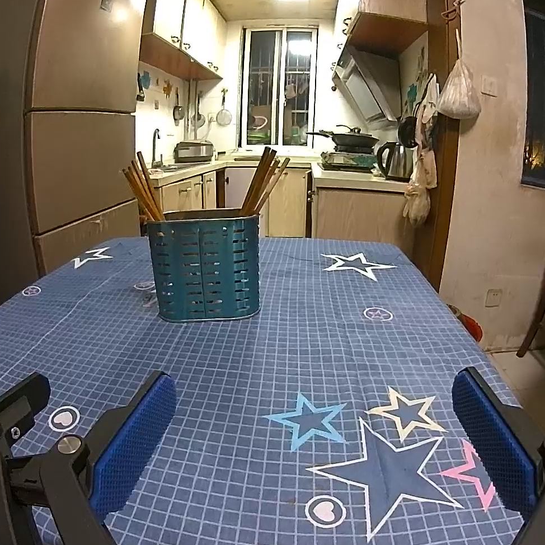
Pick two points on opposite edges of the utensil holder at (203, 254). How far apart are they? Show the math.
Actual span: about 14.3 cm
Edge pixels: (152, 268), (258, 262)
Span in pixels = sqrt((258 - 152)^2 + (268 - 262)^2) = 106 px
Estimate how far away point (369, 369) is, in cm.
36.4
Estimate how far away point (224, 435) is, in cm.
26.6
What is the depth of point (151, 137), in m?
2.427
